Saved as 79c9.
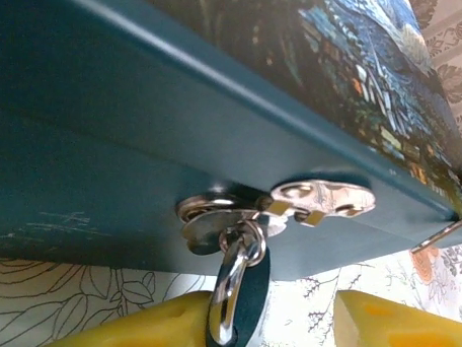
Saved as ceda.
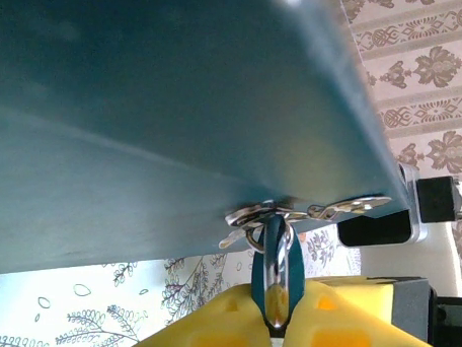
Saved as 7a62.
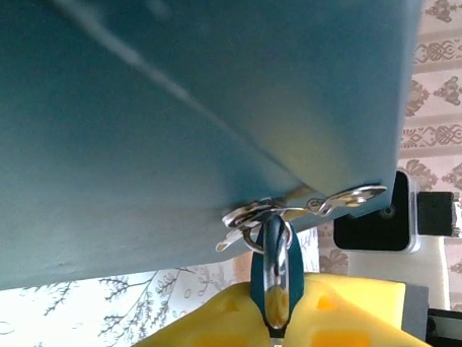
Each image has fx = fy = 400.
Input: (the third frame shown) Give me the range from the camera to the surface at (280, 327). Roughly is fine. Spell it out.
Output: Seven centimetres.
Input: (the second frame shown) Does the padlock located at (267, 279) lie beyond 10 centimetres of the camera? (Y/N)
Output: N.
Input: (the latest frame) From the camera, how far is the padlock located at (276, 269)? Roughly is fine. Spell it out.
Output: Eight centimetres.
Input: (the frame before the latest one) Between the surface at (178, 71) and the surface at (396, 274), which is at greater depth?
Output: The surface at (396, 274).
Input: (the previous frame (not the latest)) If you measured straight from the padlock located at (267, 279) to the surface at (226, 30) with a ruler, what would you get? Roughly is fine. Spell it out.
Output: Six centimetres.
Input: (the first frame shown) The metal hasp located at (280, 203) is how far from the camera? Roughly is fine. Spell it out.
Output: Six centimetres.
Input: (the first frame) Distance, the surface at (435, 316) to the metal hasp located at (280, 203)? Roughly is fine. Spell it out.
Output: Four centimetres.
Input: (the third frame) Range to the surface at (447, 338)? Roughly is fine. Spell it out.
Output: Sixteen centimetres.
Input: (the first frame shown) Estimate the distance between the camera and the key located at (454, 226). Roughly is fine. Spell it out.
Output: Nine centimetres.
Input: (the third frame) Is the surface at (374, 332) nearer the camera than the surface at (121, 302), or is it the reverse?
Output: The surface at (374, 332).
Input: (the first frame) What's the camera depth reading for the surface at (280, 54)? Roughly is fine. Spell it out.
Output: Five centimetres.
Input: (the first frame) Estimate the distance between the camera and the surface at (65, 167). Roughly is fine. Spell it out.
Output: Six centimetres.
